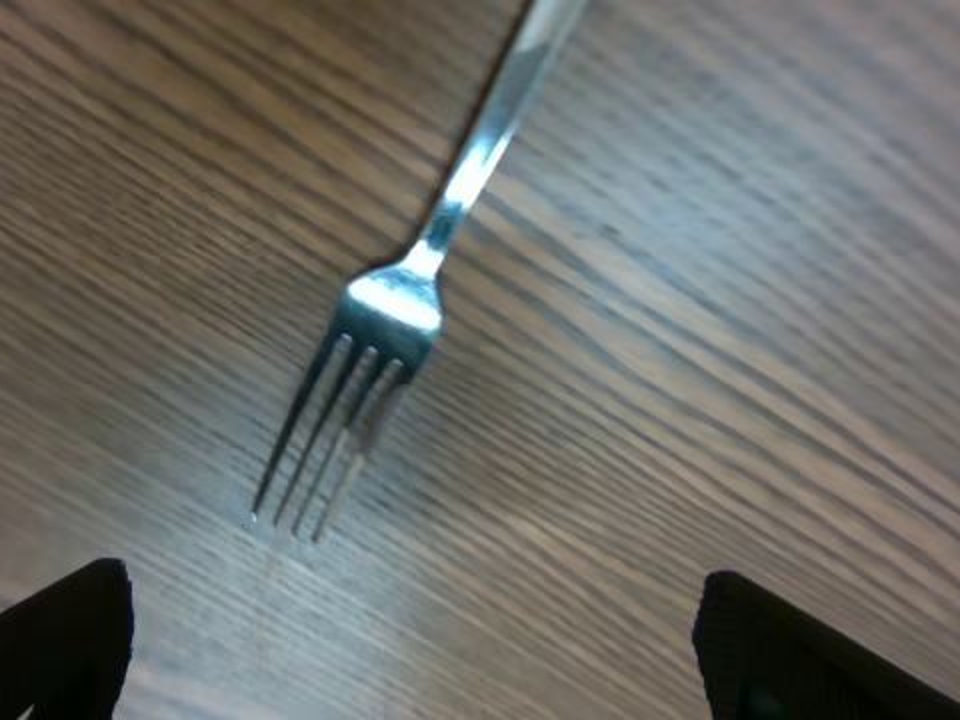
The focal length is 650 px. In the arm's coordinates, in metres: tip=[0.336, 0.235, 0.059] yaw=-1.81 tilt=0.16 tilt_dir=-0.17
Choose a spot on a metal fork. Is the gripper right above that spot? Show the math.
Metal fork: at (387, 321)
Where the gripper would land: (418, 419)
Offset right in the picture ≈ -0.007 m
Offset up in the picture ≈ 0.025 m
Picture right, in the arm's axes = (cos(yaw), sin(yaw)) = (cos(-1.81), sin(-1.81)) = (-0.237, -0.972)
Picture up, in the arm's axes = (-sin(yaw), cos(yaw)) = (0.972, -0.237)
Move = offset right · picture right + offset up · picture up = -0.007 · (-0.237, -0.972) + 0.025 · (0.972, -0.237) = (0.026, 0.001) m
Target = tip + move = (0.336, 0.235) + (0.026, 0.001) = (0.362, 0.236) m
Length of the move = √(0.026² + 0.001²) = 0.026 m
Lined up (within 0.02 m)? 0.026 ≥ 0.02, so no
